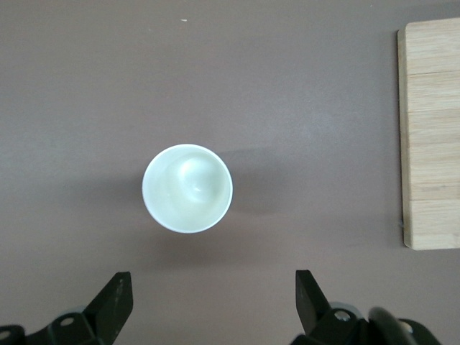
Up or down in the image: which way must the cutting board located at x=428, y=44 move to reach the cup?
down
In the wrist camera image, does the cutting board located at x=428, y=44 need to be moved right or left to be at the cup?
left
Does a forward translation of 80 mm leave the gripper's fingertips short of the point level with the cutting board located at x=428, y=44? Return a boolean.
true
